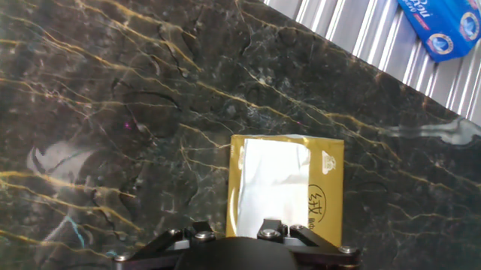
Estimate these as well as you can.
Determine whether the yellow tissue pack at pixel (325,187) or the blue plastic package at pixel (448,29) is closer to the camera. The yellow tissue pack.
